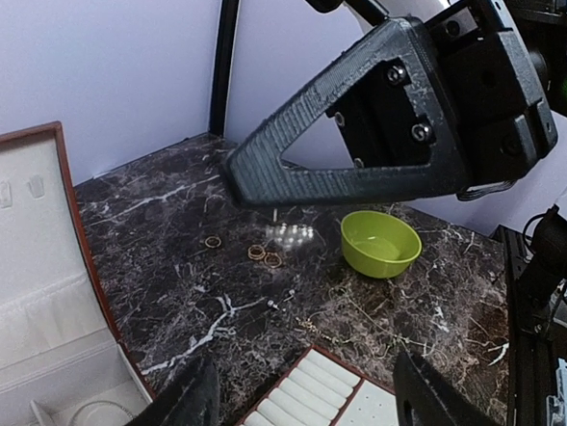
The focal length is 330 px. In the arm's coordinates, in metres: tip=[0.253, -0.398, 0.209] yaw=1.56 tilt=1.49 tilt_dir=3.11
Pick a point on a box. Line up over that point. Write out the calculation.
Box: pixel (69, 373)
Where the gripper would land: below the image
Error right in the image: about -0.160 m
Error up in the image: about 0.044 m
Image right, in the arm's axes = (cos(yaw), sin(yaw)) = (cos(1.56), sin(1.56)) = (0.011, 1.000)
Image up, in the arm's axes = (-sin(yaw), cos(yaw)) = (-1.000, 0.011)
Move = error right * image right + error up * image up = -0.160 * (0.011, 1.000) + 0.044 * (-1.000, 0.011) = (-0.046, -0.160) m
Goal = tip + move = (0.253, -0.398) + (-0.046, -0.160) = (0.207, -0.558) m
Distance to move = sqrt((-0.046)^2 + (-0.160)^2) = 0.166 m
Lined up before the move (within 0.02 m)? 0.166 >= 0.02, so no
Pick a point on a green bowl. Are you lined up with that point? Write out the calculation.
Green bowl: pixel (381, 245)
Where the gripper would land: below the image
Error right in the image: about 0.144 m
Error up in the image: about 0.322 m
Image right, in the arm's axes = (cos(yaw), sin(yaw)) = (cos(1.56), sin(1.56)) = (0.011, 1.000)
Image up, in the arm's axes = (-sin(yaw), cos(yaw)) = (-1.000, 0.011)
Move = error right * image right + error up * image up = 0.144 * (0.011, 1.000) + 0.322 * (-1.000, 0.011) = (-0.320, 0.148) m
Goal = tip + move = (0.253, -0.398) + (-0.320, 0.148) = (-0.067, -0.250) m
Distance to move = sqrt((-0.320)^2 + 0.148^2) = 0.353 m
Lined up (within 0.02 m)? 0.353 >= 0.02, so no
